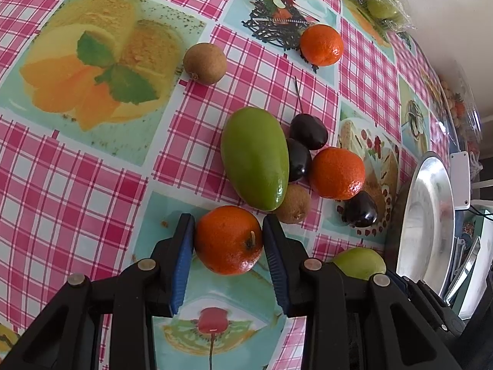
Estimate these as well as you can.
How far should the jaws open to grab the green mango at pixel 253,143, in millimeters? ~35 millimeters
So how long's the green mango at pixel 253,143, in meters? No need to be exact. ~0.05 meters
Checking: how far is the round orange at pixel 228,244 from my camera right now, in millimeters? ~105 millimeters
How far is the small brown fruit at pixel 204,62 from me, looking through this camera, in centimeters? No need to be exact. ~13 centimeters
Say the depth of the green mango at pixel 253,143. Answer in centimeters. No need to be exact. ~12 centimeters
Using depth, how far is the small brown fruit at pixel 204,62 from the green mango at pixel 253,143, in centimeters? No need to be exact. ~5 centimeters
